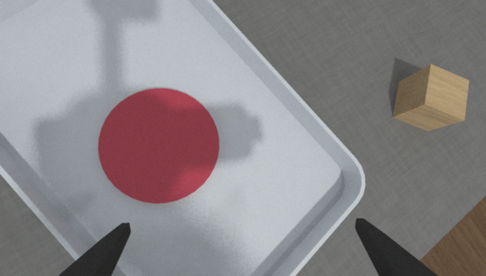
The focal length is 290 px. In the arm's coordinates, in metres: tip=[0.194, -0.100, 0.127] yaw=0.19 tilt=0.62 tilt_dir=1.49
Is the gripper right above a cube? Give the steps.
Cube: at (432, 99)
Going straight down, the gripper lands at: (216, 213)
Offset right in the picture: about 0.175 m
Offset up in the picture: about 0.090 m
Picture right, in the arm's axes = (cos(yaw), sin(yaw)) = (cos(0.19), sin(0.19)) = (0.982, 0.189)
Picture up, in the arm's axes = (-sin(yaw), cos(yaw)) = (-0.189, 0.982)
Move = offset right * picture right + offset up * picture up = 0.175 * (0.982, 0.189) + 0.090 * (-0.189, 0.982) = (0.155, 0.121) m
Target = tip + move = (0.194, -0.100) + (0.155, 0.121) = (0.349, 0.021) m
Distance to move = sqrt(0.155^2 + 0.121^2) = 0.197 m
Lined up (within 0.02 m)? 0.197 >= 0.02, so no
